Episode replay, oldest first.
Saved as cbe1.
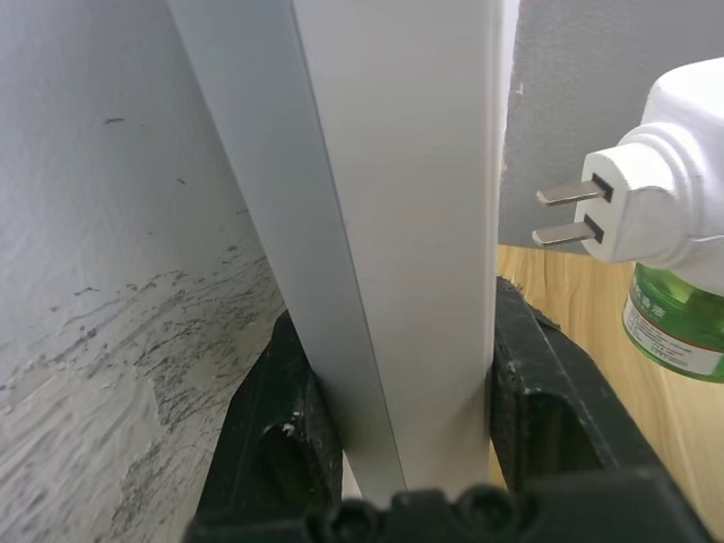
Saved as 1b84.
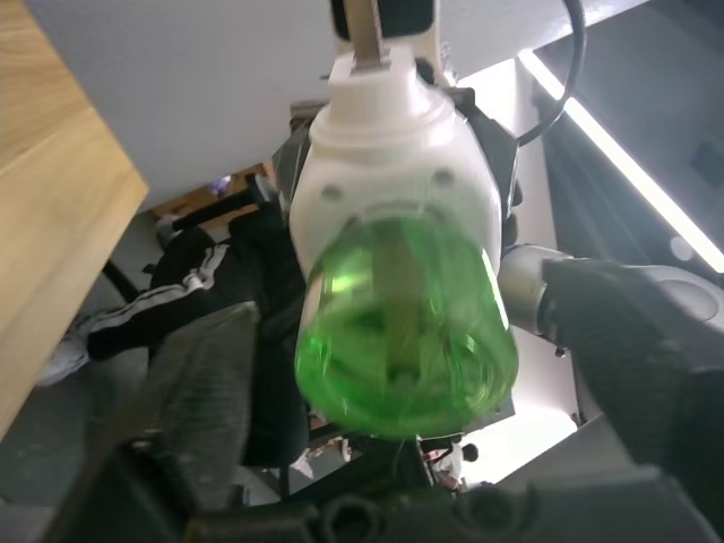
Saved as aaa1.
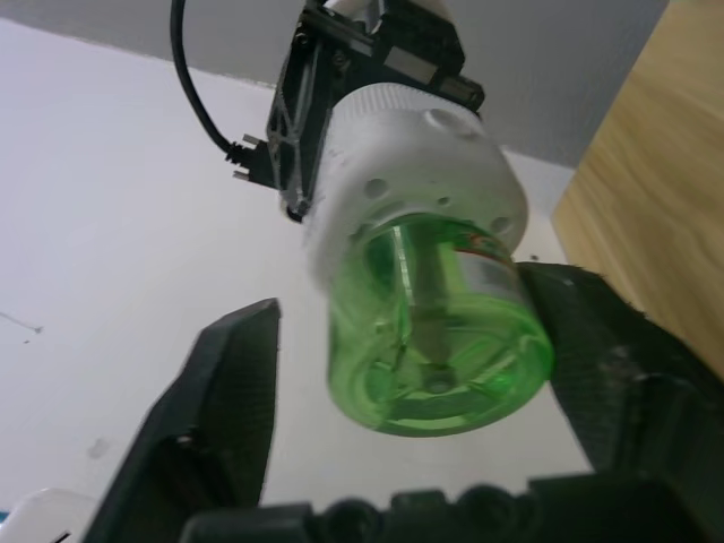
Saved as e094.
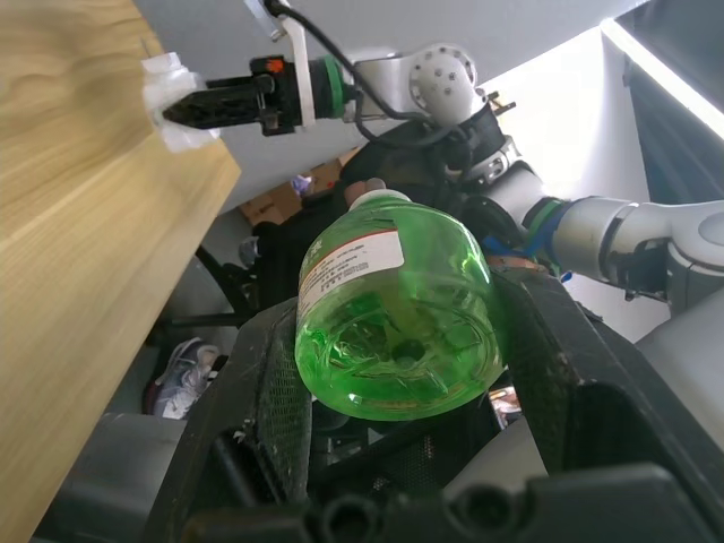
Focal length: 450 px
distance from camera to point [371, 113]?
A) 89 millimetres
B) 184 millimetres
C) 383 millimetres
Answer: C) 383 millimetres
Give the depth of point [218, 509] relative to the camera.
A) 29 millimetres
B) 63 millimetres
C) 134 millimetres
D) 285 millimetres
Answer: B) 63 millimetres
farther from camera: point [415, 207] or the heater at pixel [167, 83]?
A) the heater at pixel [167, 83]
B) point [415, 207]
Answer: A) the heater at pixel [167, 83]
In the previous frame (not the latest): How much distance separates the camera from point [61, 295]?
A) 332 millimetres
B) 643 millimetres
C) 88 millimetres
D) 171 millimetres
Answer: A) 332 millimetres
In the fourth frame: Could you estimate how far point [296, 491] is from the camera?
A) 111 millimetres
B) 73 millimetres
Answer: B) 73 millimetres
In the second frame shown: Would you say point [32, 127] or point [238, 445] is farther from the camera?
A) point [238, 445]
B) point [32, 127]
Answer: B) point [32, 127]
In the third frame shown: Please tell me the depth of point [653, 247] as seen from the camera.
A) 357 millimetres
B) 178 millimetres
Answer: A) 357 millimetres
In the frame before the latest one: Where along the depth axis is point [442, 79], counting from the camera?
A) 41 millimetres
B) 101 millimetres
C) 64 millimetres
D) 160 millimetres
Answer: D) 160 millimetres
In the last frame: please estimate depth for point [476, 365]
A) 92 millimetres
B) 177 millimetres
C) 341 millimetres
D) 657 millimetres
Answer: A) 92 millimetres
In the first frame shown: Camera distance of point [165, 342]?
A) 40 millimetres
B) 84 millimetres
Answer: B) 84 millimetres
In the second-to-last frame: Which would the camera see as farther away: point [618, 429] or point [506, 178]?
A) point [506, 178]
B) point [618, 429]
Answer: A) point [506, 178]
